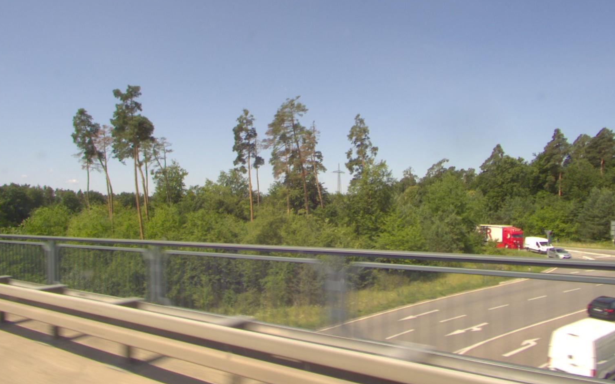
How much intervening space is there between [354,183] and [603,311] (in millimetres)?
38285

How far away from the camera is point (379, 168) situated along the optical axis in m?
60.6

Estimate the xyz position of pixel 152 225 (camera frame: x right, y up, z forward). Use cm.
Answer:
(-1917, -403, 4842)

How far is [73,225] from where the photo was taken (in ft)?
175

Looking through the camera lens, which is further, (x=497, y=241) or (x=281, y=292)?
(x=497, y=241)

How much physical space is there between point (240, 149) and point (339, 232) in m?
21.1

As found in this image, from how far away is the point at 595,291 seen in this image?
131 feet

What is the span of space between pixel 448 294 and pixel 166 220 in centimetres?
3480

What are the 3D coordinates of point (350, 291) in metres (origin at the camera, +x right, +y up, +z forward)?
(4.70, -10.63, 43.93)

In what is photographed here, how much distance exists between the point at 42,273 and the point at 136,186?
4391 cm

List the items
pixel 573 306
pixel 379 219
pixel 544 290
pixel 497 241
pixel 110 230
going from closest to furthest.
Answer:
pixel 573 306, pixel 544 290, pixel 110 230, pixel 379 219, pixel 497 241

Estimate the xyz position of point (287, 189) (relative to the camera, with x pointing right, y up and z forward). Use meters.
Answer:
(-3.34, 0.32, 65.88)

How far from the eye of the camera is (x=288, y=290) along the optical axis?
3871cm

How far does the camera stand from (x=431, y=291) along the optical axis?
127 ft

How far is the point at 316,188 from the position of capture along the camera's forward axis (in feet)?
254

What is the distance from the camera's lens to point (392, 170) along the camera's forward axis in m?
61.8

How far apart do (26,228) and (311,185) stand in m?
48.1

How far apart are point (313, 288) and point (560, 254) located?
4302cm

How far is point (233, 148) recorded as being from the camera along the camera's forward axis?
62.0m

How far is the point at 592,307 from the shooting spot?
31016 millimetres

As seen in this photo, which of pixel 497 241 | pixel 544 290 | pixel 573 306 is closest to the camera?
pixel 573 306

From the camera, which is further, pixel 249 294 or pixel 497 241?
pixel 497 241

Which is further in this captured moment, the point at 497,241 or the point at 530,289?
the point at 497,241
